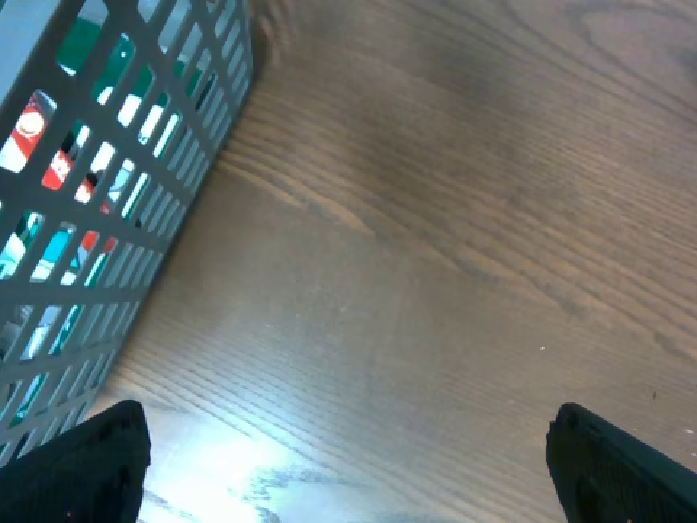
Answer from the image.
camera to point (177, 291) longer than camera to point (109, 413)?

Yes.

depth of point (492, 79)
(in millimetres)

403

Which has the lower depth value, point (74, 501) or point (488, 70)?

point (74, 501)

So how far away from us is point (228, 209) in this picture? (in millimetres)

383

Report the point-to-point distance between point (488, 70) and point (74, 501). (in millimetres)

421

what is distance of point (205, 182) to the camera
(in millimetres)

385

What distance is there between point (492, 79) and point (177, 291)? (in millimetres)

317

